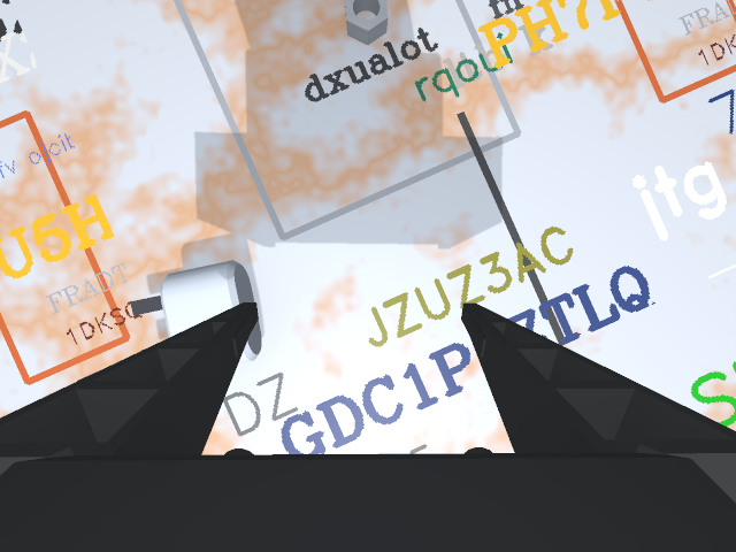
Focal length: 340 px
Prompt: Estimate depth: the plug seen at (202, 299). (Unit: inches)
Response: About 5.6 in from the camera.

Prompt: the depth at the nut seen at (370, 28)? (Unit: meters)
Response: Roughly 0.158 m from the viewpoint.

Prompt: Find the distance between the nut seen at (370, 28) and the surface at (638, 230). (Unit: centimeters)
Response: The distance is about 16.2 cm.

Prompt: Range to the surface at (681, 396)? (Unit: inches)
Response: Roughly 6.7 in from the viewpoint.

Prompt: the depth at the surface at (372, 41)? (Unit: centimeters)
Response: I'd estimate 16.8 cm.

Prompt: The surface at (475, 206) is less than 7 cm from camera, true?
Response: no

